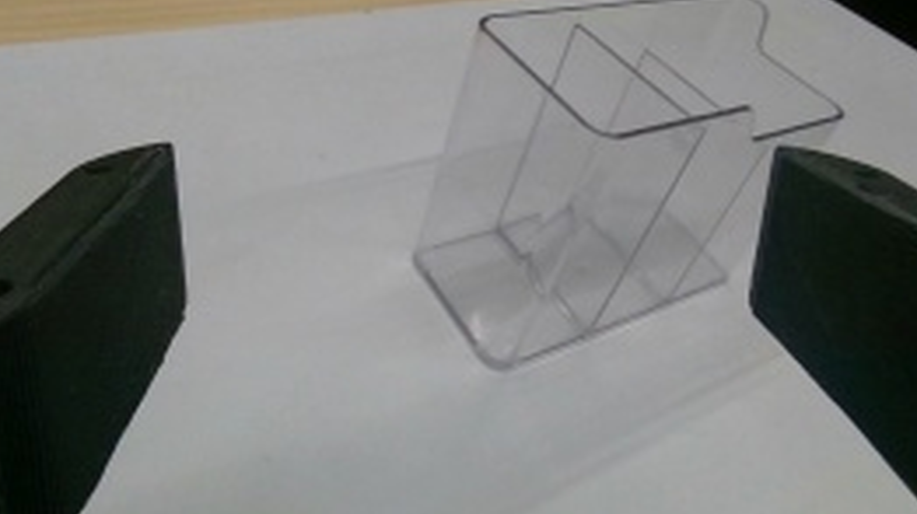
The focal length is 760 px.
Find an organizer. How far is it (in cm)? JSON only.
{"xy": [628, 103], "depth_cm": 23.7}
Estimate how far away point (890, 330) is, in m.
0.08
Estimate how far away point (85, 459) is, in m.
0.08
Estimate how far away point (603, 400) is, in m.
0.26
